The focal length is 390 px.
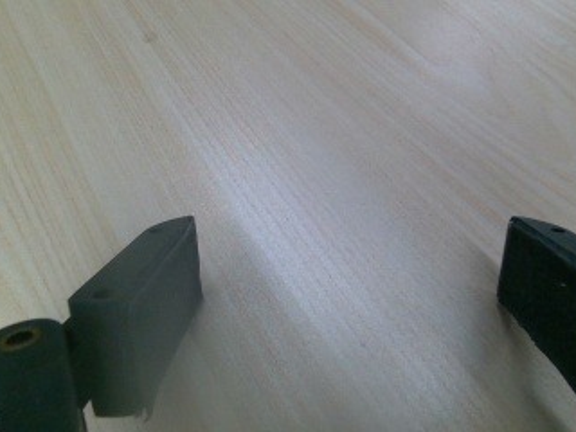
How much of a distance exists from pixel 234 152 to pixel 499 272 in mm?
87

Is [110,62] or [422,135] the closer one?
[422,135]

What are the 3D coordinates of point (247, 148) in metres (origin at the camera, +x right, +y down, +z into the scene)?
(-0.013, -0.022, 0.128)

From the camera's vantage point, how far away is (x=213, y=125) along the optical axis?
0.441 feet

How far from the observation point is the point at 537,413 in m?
0.086

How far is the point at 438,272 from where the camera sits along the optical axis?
0.340 feet

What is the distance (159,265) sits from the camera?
7.2 centimetres

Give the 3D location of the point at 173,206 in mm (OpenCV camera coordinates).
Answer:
(-34, -3, 119)

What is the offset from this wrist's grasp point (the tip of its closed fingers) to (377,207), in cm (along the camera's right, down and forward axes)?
(1.0, -0.9, 0.3)

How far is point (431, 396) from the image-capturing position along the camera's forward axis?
0.089m

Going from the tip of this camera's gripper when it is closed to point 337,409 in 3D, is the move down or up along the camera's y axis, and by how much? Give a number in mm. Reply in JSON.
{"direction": "down", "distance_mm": 38}

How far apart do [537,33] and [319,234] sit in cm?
12.4

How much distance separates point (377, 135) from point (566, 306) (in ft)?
0.254

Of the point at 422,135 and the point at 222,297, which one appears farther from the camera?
the point at 422,135

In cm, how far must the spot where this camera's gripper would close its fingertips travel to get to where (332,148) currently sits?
3.2

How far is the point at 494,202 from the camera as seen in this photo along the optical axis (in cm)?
11.2

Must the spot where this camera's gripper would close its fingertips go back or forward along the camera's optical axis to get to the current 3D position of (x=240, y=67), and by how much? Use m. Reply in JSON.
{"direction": "forward", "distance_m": 0.036}

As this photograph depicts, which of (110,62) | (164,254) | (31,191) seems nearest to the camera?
(164,254)

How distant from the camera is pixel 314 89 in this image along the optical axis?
14.0cm

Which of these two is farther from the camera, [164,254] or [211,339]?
[211,339]

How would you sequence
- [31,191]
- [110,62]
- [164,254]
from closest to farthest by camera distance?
[164,254] < [31,191] < [110,62]

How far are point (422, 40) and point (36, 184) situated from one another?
14.5cm

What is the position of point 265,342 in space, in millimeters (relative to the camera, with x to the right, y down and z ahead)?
(-5, 32, 98)

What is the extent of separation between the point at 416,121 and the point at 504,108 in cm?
3.2

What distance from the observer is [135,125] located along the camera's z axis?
0.136 metres

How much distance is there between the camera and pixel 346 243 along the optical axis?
11.0cm

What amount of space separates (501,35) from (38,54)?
181 millimetres
